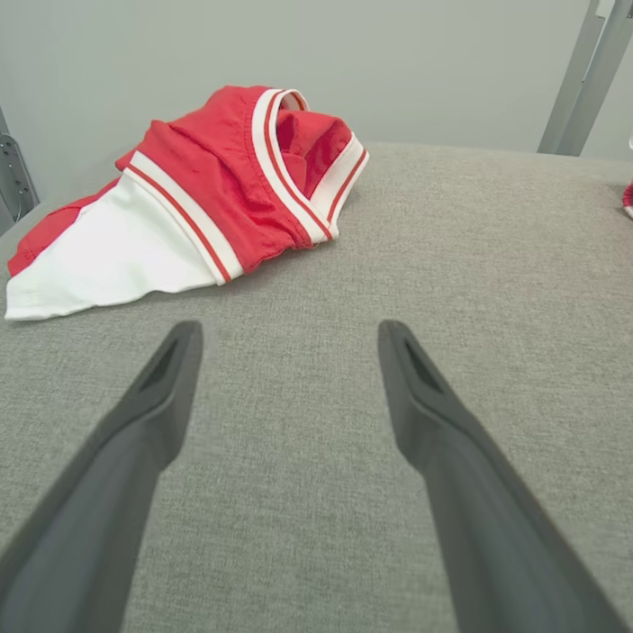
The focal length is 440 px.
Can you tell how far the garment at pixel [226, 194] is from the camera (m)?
about 0.27 metres
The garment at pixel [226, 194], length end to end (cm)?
about 25 centimetres
